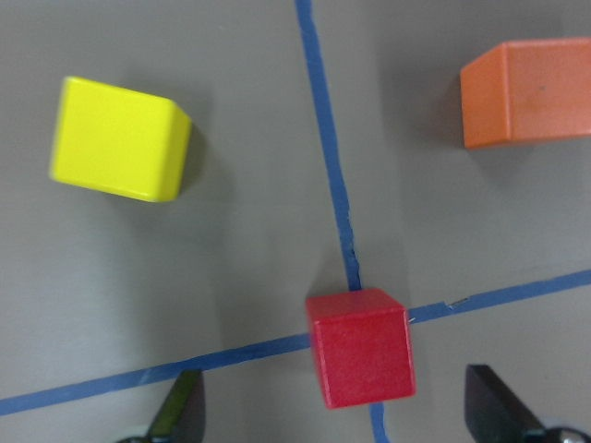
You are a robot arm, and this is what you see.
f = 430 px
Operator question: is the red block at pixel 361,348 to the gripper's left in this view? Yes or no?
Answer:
no
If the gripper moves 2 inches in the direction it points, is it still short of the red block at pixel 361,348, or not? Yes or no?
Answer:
yes
